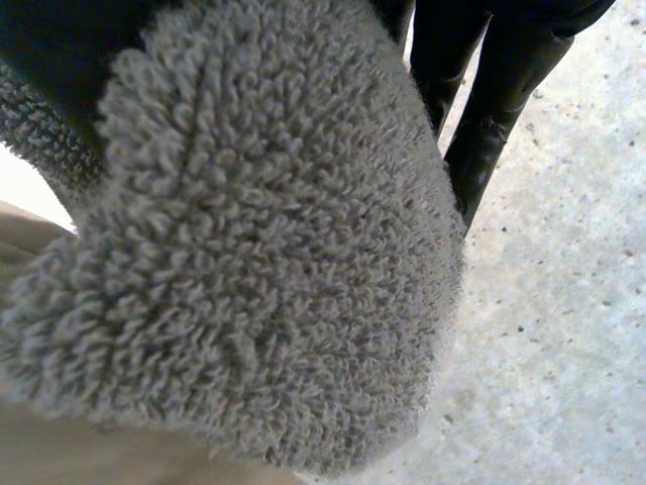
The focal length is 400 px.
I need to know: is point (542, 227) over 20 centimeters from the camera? yes
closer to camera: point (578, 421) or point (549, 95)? point (578, 421)
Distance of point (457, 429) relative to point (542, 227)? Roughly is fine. about 28 centimeters
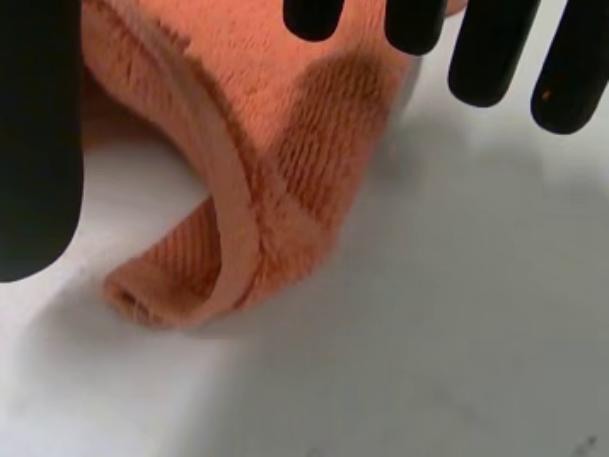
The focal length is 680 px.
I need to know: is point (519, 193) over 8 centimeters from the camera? yes
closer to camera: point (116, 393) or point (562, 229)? point (116, 393)
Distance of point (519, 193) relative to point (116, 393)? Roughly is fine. about 11 centimeters
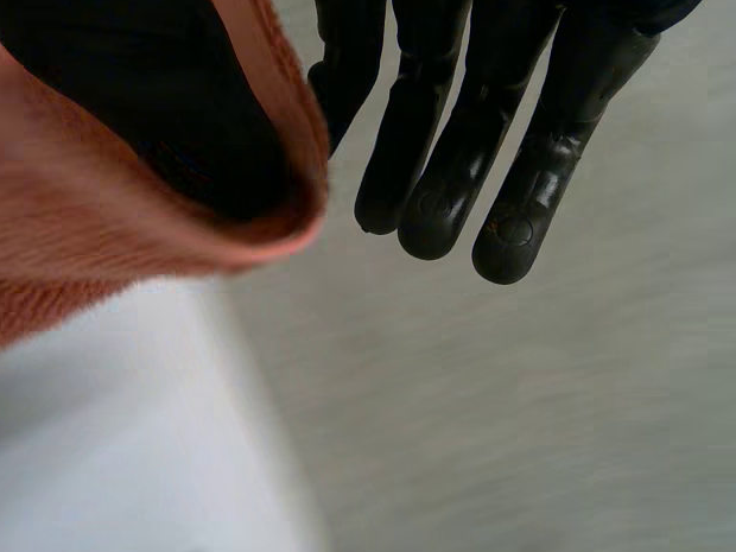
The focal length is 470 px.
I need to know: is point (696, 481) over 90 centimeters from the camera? no
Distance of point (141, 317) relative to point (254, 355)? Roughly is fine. about 19 centimeters
